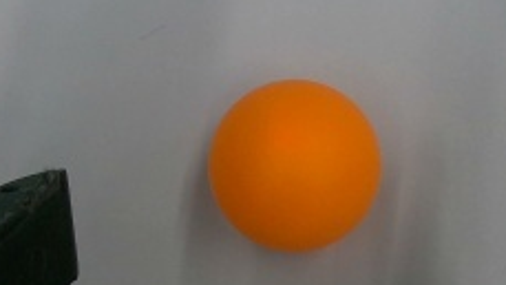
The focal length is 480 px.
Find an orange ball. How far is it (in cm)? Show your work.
Location: (294, 164)
Edge pixels: (208, 165), (381, 165)
Size in pixels = 381 − 208 = 173 px
Actual size ≈ 3.9 cm
Distance = focal length × actual size / size in pixels = 480 × 3.9 / 173 = 10.8 cm
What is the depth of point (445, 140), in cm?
13.5
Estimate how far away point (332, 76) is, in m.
0.143
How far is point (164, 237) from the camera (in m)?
0.142
